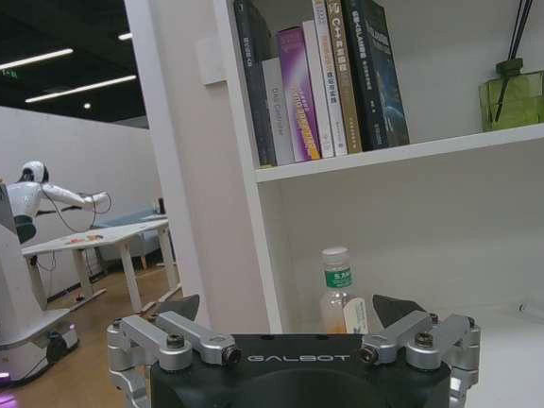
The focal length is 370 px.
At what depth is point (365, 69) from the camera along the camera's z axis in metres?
0.551

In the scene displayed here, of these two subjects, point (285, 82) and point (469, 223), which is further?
point (469, 223)

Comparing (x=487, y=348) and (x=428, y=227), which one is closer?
(x=487, y=348)

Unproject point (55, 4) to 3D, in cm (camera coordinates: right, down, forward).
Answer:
(-288.8, -266.1, 497.5)

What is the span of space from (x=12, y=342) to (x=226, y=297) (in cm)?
218.8

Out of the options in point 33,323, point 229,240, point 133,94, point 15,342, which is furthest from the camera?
point 133,94

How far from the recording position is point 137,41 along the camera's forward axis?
2.460 ft

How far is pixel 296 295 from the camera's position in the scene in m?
0.771

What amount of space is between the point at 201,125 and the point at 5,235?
2.239 m

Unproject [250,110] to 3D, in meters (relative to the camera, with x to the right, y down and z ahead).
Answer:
(-0.033, -0.145, 0.585)

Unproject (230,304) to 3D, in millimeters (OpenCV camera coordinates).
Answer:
(-94, 229, 839)

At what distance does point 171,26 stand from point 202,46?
81 mm

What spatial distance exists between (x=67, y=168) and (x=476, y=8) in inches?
196.64

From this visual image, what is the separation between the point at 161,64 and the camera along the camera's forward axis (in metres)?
0.792

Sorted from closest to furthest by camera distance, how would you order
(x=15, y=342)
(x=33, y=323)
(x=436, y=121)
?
(x=436, y=121) → (x=15, y=342) → (x=33, y=323)

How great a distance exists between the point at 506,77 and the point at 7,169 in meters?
4.538

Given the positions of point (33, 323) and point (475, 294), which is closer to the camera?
point (475, 294)

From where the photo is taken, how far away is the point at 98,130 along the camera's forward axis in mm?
5427

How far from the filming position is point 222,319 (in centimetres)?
84.7

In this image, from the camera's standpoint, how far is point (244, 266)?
82.3 cm

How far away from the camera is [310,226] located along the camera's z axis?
786 mm

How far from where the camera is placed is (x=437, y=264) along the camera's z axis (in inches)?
29.78

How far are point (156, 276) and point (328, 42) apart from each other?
4.391 meters
